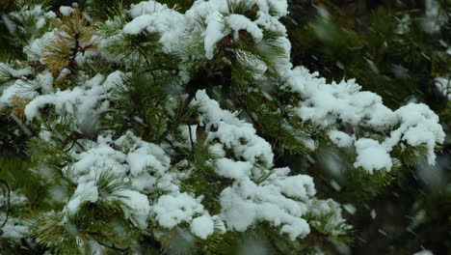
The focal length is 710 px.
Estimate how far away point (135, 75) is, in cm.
172.6
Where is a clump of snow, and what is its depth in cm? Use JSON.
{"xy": [364, 115], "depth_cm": 173.5}
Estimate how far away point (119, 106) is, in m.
1.743
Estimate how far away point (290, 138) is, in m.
1.825
